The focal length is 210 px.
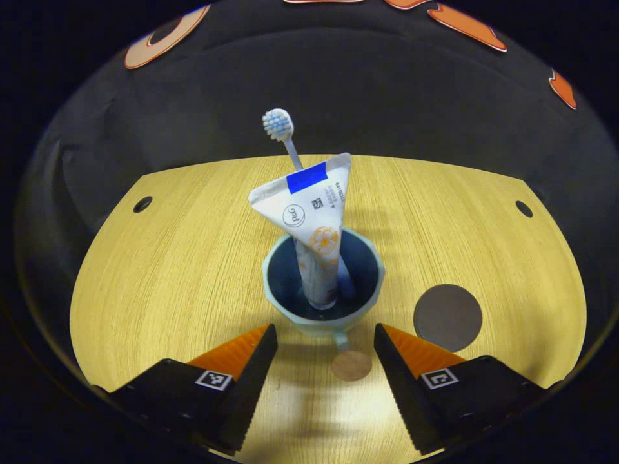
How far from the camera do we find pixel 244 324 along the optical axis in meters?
0.214

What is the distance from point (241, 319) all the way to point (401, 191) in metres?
0.358

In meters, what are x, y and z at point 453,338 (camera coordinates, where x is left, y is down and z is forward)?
(-0.171, 0.147, 0.167)

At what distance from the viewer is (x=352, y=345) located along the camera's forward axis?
7.42 inches

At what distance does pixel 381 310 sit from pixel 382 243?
0.360ft

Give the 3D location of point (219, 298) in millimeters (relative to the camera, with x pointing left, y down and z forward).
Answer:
(120, 98, 239)

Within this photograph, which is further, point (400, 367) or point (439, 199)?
point (439, 199)

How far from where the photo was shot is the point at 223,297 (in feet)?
0.786

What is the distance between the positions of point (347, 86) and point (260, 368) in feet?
1.390

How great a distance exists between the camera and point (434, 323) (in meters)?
0.187

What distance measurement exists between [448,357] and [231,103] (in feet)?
1.615

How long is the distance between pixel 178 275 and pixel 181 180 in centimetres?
31.8

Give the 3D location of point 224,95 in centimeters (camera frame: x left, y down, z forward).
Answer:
(17.2, -30.1, 28.7)

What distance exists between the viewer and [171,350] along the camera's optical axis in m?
0.182

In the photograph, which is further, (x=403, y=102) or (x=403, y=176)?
(x=403, y=176)

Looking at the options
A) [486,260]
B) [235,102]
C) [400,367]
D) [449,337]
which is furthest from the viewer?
[235,102]

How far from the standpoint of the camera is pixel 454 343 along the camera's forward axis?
0.163m

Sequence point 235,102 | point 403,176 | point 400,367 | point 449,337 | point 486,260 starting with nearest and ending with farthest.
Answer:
1. point 400,367
2. point 449,337
3. point 486,260
4. point 235,102
5. point 403,176

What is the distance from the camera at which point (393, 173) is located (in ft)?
1.268

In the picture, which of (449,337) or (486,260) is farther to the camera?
(486,260)

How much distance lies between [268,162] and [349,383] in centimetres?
48.6

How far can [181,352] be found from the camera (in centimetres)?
18.3

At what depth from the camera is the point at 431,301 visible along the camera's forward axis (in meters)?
0.207
